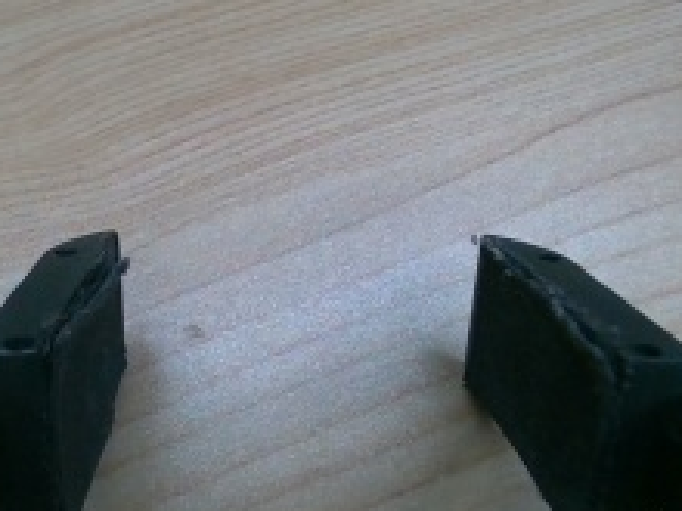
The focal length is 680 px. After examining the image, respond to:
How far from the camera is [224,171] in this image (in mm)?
126

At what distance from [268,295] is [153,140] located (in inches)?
1.57

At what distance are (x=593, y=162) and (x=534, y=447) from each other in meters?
0.07

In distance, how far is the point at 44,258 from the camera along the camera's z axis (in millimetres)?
82

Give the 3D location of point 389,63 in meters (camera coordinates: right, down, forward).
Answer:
(0.010, -0.041, 0.145)

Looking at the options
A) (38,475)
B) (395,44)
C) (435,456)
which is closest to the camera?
(38,475)

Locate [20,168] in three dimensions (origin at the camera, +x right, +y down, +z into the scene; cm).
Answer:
(-6.1, -1.6, 12.0)

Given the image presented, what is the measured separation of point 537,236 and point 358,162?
0.04 meters

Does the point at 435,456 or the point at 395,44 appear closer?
the point at 435,456

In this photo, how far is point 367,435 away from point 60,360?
53 millimetres

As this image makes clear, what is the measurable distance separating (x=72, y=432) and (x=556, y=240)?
9.1cm

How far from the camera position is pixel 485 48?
15.1cm

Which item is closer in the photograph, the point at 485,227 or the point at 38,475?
the point at 38,475

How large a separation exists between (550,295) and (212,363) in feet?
0.18

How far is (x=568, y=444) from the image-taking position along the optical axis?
7.4 centimetres

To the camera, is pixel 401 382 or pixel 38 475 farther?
pixel 401 382

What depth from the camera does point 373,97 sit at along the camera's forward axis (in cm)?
14.0

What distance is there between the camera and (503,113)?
142 mm

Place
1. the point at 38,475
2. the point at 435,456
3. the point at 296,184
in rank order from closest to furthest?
1. the point at 38,475
2. the point at 435,456
3. the point at 296,184

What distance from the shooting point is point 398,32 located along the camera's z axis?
0.492 feet

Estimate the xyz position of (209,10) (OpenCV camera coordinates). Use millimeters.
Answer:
(-29, -55, 147)

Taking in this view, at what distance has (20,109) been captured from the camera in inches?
4.98

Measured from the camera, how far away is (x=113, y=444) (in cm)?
9.9
